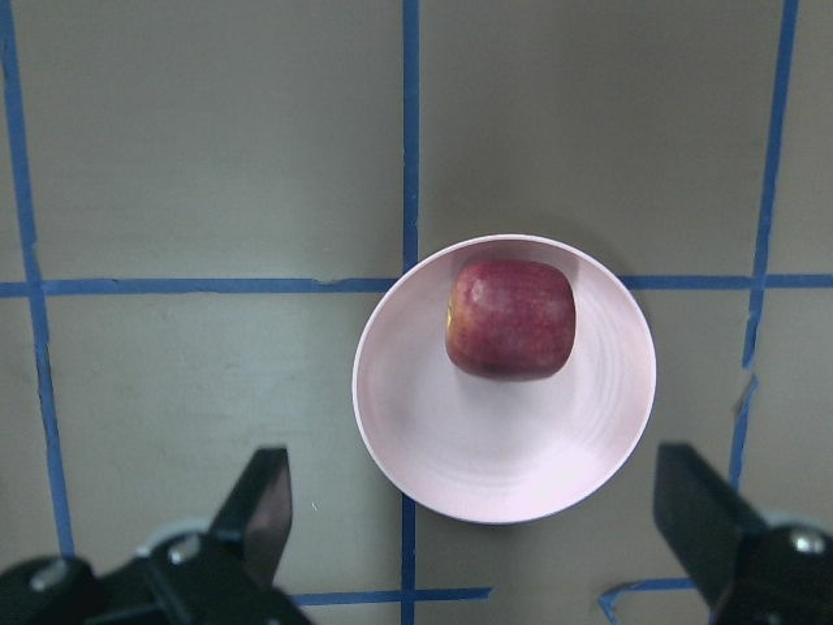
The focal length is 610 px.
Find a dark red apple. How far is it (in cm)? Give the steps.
Location: (510, 328)
Edges: (448, 319), (574, 319)
Apparent size = 574 - 448 = 126 px
Physical size: about 7.0 cm
Depth = focal length * physical size / apparent size = 610 * 7.0 / 126 = 33.9 cm
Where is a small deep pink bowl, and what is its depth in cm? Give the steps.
Location: (482, 449)
Edges: (353, 378), (655, 378)
Apparent size = 655 - 353 = 302 px
Physical size: about 19.7 cm
Depth = focal length * physical size / apparent size = 610 * 19.7 / 302 = 39.8 cm
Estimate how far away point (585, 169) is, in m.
0.40
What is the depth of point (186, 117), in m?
0.37
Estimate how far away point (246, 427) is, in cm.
42.0
